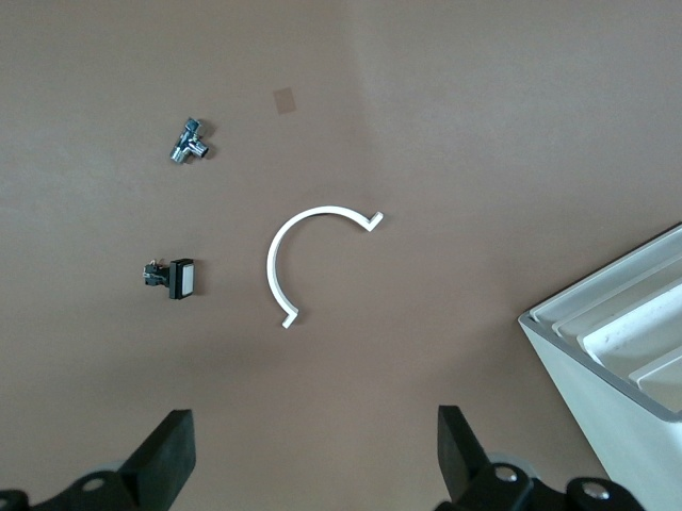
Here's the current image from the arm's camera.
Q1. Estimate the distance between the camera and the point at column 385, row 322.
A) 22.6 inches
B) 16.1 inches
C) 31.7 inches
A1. A) 22.6 inches

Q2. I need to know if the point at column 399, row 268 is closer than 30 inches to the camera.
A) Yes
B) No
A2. A) Yes

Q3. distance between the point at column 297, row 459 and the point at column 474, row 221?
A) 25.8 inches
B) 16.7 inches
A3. B) 16.7 inches

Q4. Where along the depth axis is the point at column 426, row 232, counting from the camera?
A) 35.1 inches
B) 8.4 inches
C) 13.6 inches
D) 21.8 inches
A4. D) 21.8 inches

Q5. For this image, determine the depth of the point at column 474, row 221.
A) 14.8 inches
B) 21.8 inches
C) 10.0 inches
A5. B) 21.8 inches

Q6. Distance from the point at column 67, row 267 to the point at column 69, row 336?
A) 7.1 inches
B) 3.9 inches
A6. B) 3.9 inches

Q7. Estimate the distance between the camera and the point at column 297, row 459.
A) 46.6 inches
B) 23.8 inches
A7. B) 23.8 inches

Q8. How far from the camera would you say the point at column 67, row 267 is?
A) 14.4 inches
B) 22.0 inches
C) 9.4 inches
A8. B) 22.0 inches

